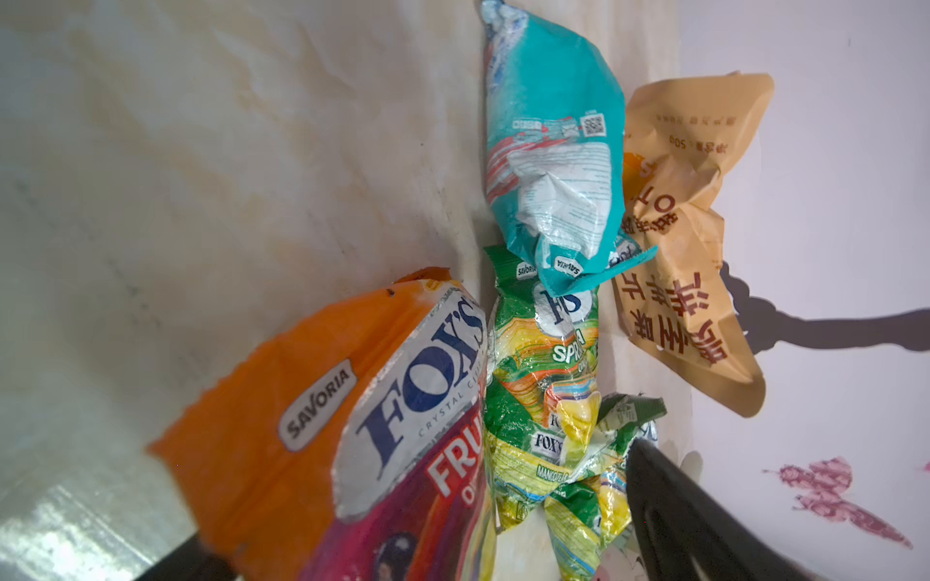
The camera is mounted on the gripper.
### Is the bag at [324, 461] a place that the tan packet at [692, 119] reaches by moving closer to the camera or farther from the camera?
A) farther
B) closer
B) closer

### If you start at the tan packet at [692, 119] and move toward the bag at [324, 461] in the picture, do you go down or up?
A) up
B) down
B) down

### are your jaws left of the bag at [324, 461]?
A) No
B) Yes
A) No

